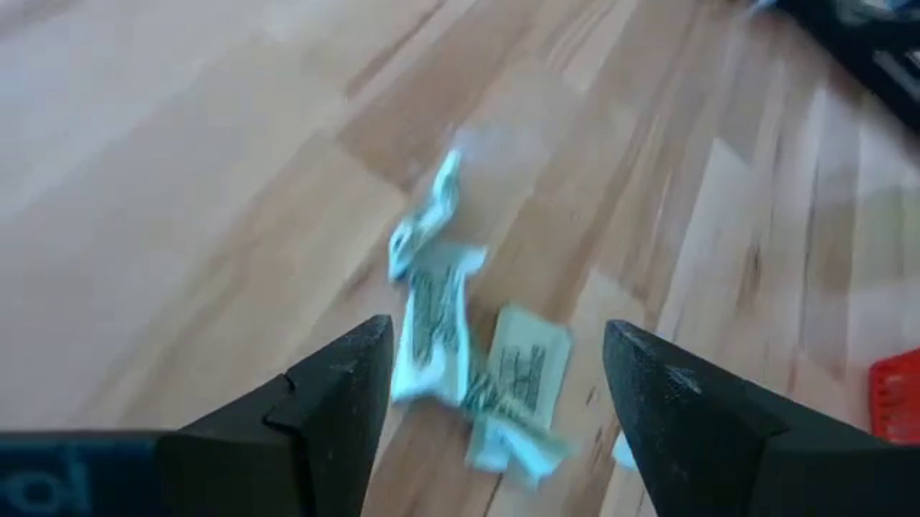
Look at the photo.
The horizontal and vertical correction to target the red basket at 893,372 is 235 mm right and 94 mm down.
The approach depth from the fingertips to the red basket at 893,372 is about 131 mm.
